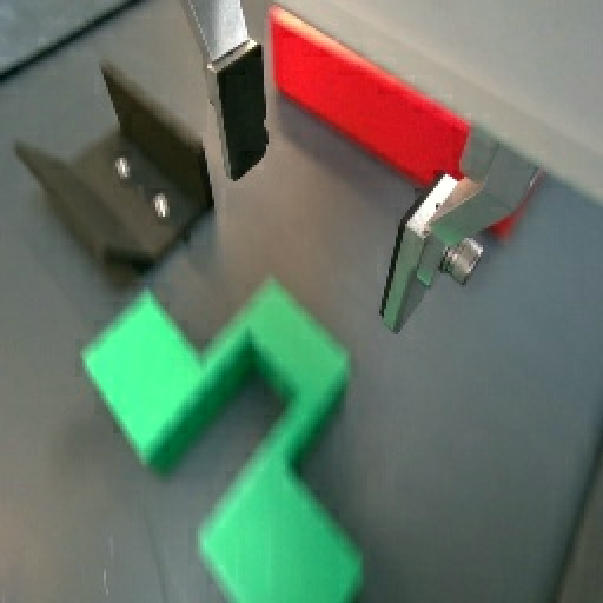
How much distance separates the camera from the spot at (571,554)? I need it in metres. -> approximately 0.179 metres
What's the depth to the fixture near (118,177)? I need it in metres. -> approximately 0.298 metres
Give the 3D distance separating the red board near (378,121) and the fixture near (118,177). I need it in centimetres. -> approximately 21.3 centimetres
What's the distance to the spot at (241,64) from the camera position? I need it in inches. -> approximately 5.8 inches
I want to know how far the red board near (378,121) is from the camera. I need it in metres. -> approximately 0.295 metres
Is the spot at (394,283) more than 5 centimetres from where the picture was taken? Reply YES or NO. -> YES
